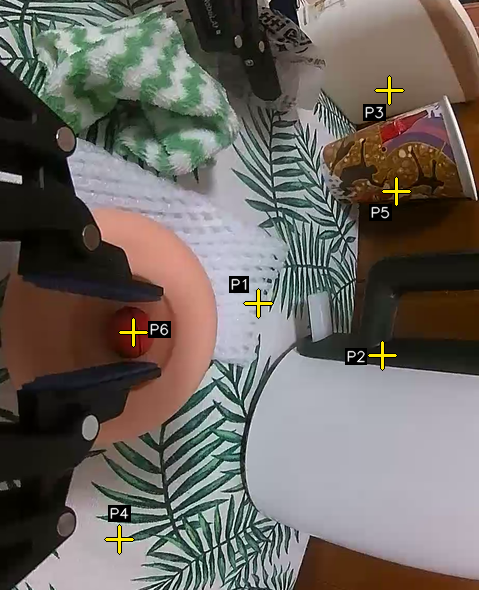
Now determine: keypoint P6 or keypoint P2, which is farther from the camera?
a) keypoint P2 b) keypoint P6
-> a) keypoint P2
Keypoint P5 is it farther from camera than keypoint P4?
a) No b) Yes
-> b) Yes
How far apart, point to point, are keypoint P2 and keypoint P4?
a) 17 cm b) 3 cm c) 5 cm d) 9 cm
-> a) 17 cm
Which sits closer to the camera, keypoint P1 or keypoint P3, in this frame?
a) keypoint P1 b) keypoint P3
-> a) keypoint P1
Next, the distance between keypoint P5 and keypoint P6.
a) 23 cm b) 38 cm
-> a) 23 cm
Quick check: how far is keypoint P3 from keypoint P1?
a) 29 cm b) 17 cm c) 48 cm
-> a) 29 cm
